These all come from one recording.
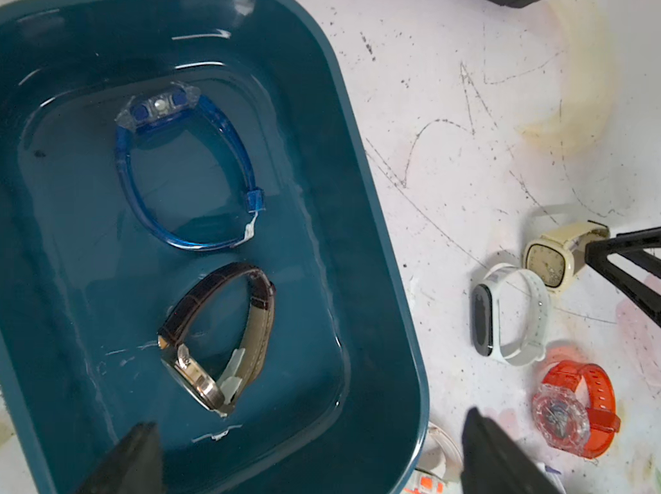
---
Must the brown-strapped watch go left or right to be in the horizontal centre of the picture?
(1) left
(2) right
(2) right
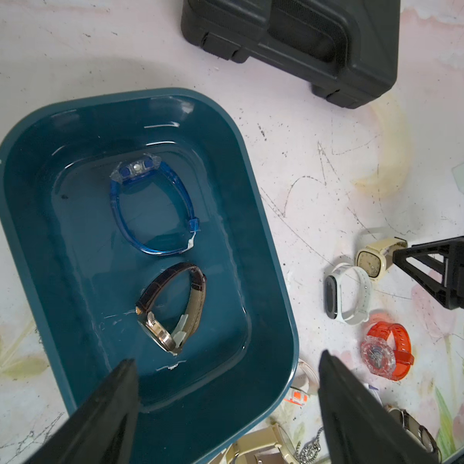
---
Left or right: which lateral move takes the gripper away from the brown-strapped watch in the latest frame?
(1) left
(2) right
(2) right
